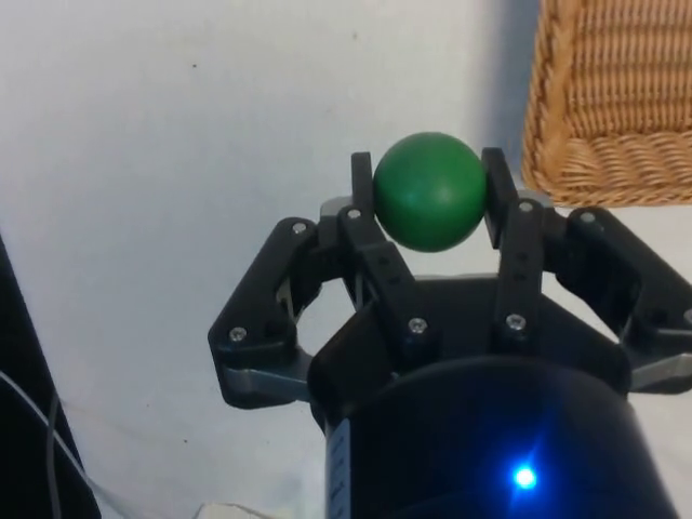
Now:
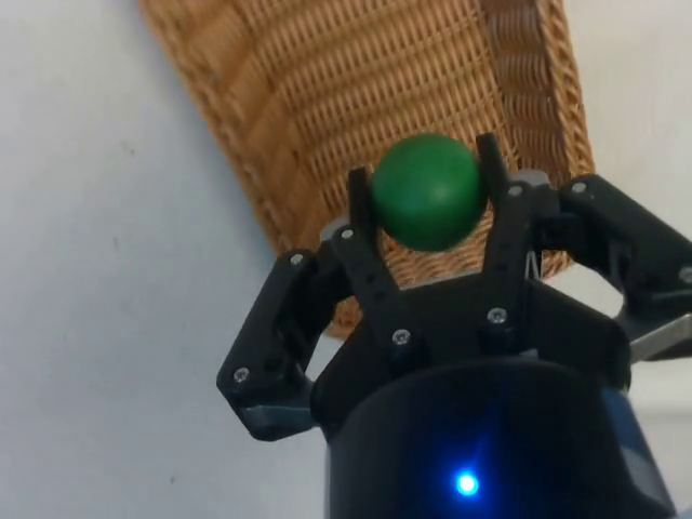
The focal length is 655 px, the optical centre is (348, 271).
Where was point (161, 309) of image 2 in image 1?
[356, 123]
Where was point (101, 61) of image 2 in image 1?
out of view
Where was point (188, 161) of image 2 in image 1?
out of view
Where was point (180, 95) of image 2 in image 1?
out of view
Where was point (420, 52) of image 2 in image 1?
out of view
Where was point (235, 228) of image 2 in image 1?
[468, 59]
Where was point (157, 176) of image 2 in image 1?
out of view
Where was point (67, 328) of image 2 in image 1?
[261, 110]
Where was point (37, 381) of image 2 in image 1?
[204, 157]
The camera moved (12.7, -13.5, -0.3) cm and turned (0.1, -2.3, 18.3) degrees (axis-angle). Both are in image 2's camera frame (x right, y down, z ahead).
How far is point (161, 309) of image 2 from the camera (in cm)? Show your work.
Match in image 1: (356, 123)
Lens distortion: small
Corrected for the turn = (356, 123) rotated by (-0.1, 2.3, -18.3) degrees = (335, 125)
Shift in y = 125 - 309 = -184 px
Pixels from centre = 125 - 271 = -146 px
Depth = (focal length * move down - pixels from centre * move ahead) / shift = (655 * (-13.5) - (-146) * (-0.3)) / (-184) = (-8842.5 - 43.8) / (-184) = -8886.3 / (-184) = 48.3 cm
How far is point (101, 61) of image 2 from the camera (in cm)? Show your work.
Match in image 1: out of view, so can't triangulate
Estimated depth: about 38.0 cm
